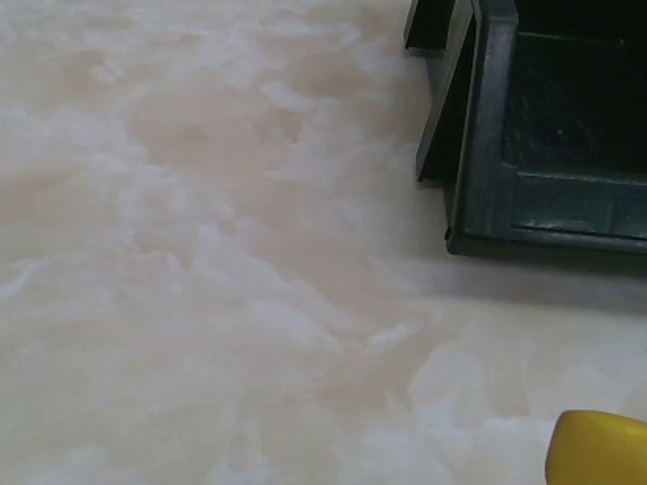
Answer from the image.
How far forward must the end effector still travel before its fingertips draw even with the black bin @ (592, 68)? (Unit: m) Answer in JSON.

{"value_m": 0.217}

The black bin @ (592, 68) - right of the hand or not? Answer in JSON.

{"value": true}

